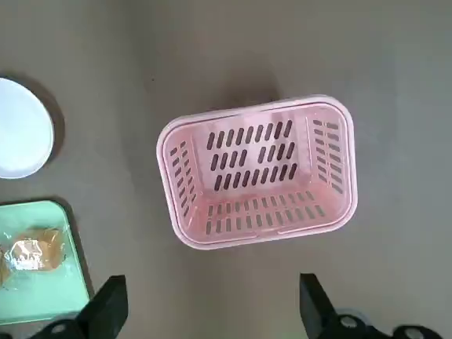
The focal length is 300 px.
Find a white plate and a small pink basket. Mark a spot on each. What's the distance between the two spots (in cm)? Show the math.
White plate: at (16, 122), depth ≈ 55.9 cm
Small pink basket: at (261, 173), depth ≈ 58.7 cm
Difference across the image ≈ 46.8 cm
Depth difference = 58.7 - 55.9 = 2.8 cm
Total distance = √(difference across the image² + depth difference²) = √(46.8² + 2.8²) = 46.9 cm
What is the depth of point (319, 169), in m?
0.554
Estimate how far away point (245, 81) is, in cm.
54.7
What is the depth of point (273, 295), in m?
0.651
